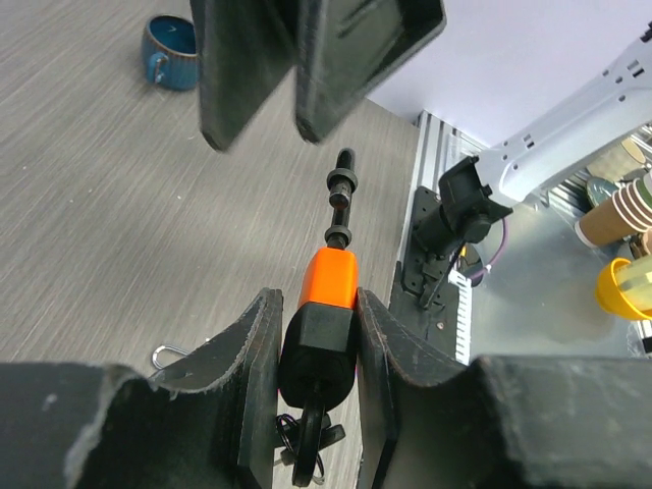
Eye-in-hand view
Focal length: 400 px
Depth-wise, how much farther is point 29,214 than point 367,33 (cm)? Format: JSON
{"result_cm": 24.4}
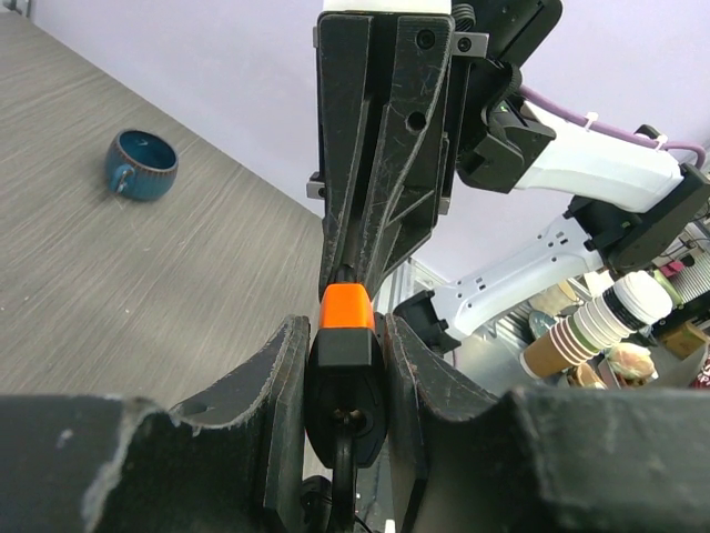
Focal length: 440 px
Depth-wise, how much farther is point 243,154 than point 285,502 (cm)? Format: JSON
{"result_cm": 69.1}
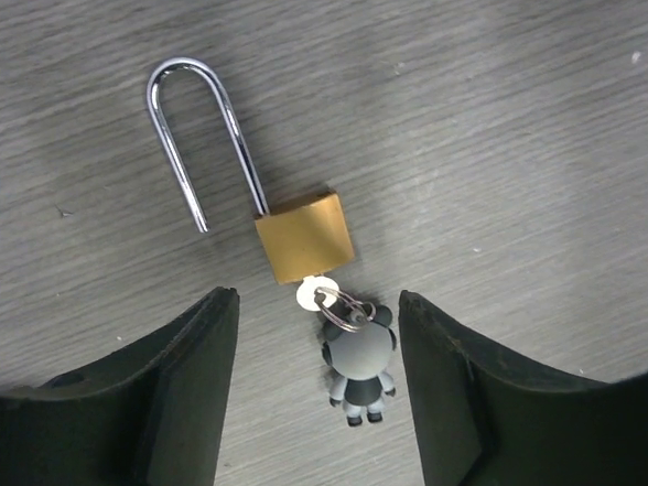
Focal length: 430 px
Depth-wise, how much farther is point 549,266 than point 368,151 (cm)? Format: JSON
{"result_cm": 4.0}
